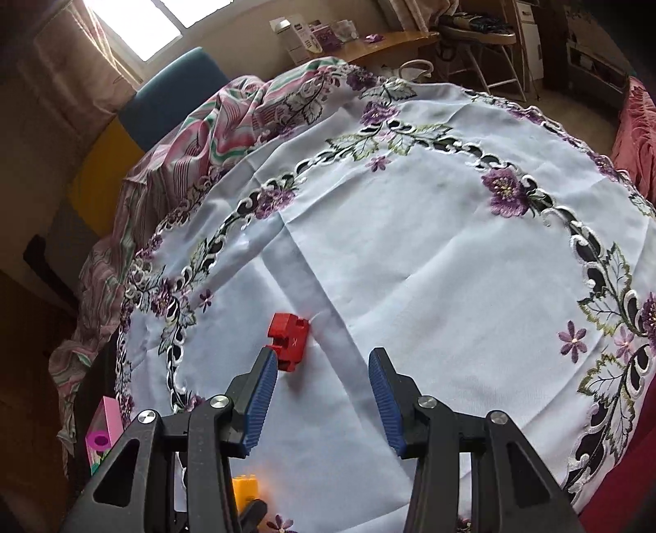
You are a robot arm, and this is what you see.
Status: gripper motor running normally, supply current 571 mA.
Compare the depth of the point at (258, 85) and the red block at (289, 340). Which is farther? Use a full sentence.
Measured from the camera, the farther of the point at (258, 85) and the red block at (289, 340) is the point at (258, 85).
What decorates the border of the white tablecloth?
It has a border of purple flowers and green leaves with dark cut-out shapes.
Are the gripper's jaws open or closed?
Open
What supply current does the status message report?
The status message reports a supply current of 571 mA.
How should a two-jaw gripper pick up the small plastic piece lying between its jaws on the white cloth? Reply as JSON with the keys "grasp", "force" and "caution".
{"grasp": "close the jaws on opposite sides of the piece", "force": "light to moderate", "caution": "avoid pinching or dragging the cloth underneath"}
